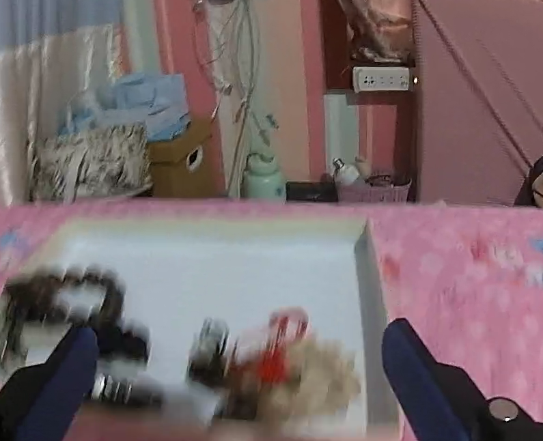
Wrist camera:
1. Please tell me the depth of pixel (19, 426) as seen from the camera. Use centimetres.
It's 6.4 centimetres away.
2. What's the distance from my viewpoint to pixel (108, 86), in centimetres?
That's 109.7 centimetres.
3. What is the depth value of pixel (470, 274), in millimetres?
Pixel (470, 274) sits about 353 millimetres away.
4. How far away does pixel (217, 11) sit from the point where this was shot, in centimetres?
It's roughly 99.4 centimetres from the lens.
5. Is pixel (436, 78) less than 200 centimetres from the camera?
Yep
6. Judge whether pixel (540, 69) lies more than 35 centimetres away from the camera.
Yep
